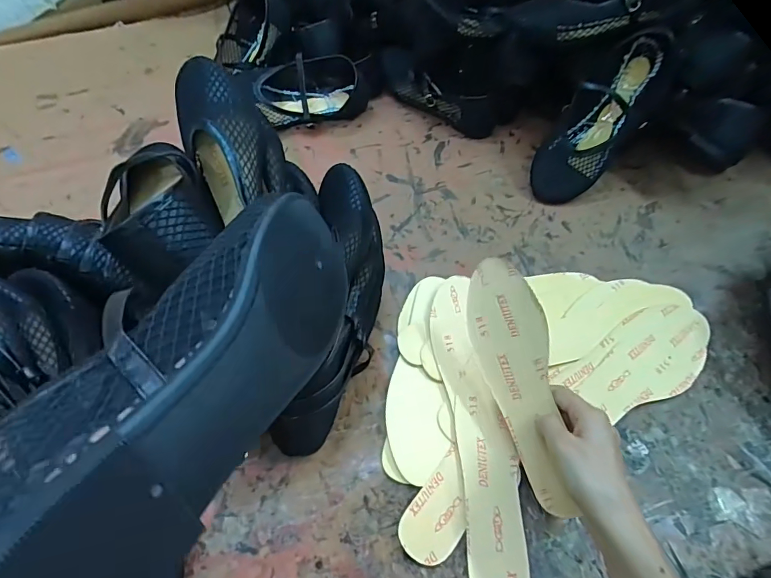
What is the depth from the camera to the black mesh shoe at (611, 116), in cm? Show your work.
Edge pixels: (669, 30), (537, 199)
Real size across the line of sight: about 29.1 cm
Size in the image = sqrt((669 - 537)^2 + (199 - 30)^2) = 214 px
Focal length: about 440 px
Distance = focal length * real size / size in the image = 440 * 29.1 / 214 = 59.8 cm
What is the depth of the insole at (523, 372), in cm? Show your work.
Edge pixels: (492, 257), (555, 516)
Real size across the line of sight: about 25.4 cm
Size in the image = sqrt((555 - 492)^2 + (516 - 257)^2) = 267 px
Distance = focal length * real size / size in the image = 440 * 25.4 / 267 = 41.9 cm
